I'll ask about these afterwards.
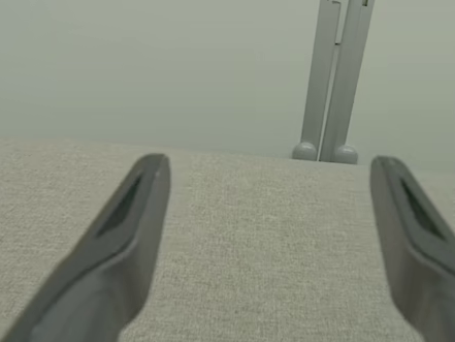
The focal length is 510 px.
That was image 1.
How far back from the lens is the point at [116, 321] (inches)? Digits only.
3.1
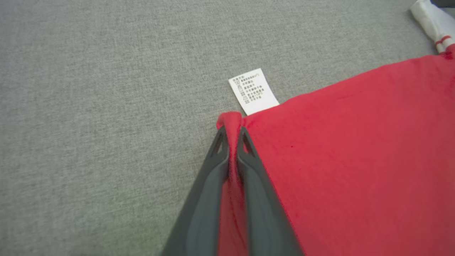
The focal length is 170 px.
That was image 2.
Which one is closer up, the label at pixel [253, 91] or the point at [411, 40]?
label at pixel [253, 91]
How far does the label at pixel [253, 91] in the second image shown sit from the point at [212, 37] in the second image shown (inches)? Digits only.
2.3
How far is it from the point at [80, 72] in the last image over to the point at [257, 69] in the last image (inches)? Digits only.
5.0
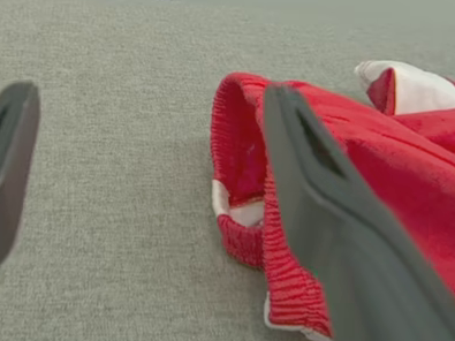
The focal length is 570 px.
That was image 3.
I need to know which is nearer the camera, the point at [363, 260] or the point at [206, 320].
point at [363, 260]
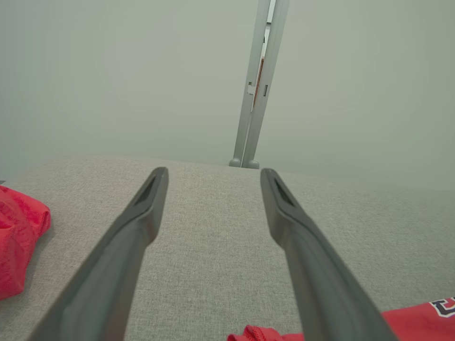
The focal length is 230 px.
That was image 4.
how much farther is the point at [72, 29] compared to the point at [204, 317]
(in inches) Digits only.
15.0
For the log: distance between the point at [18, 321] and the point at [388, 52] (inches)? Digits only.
38.6
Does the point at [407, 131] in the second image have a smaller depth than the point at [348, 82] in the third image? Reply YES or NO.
YES.
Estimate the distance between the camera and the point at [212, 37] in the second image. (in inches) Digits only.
5.5
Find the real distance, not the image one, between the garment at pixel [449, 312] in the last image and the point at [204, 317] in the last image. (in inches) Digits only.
9.6
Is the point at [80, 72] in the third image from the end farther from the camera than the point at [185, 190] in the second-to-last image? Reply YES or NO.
NO.
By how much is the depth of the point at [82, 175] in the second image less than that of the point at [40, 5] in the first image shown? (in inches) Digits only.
25.0
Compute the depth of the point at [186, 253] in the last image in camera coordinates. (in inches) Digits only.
10.6
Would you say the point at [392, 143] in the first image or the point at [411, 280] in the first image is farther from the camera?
point at [392, 143] in the first image
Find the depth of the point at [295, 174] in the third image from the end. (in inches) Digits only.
4.3
